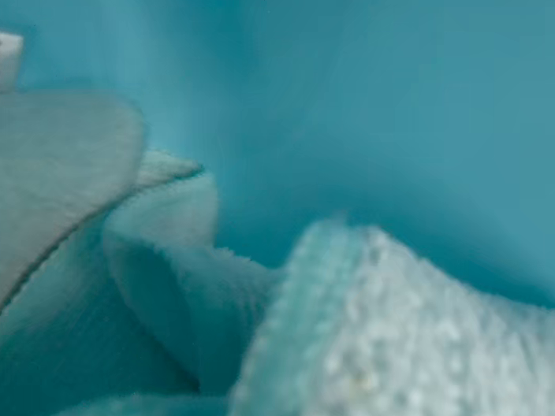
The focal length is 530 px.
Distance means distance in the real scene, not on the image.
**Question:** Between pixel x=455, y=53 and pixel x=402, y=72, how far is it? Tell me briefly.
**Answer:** Best guess: 11 mm.

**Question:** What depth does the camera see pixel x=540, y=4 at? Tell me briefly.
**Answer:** 58 mm from the camera.

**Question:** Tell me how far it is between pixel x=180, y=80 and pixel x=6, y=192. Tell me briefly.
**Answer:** Roughly 40 mm.

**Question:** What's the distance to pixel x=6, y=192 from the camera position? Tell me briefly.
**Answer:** It's about 122 mm away.

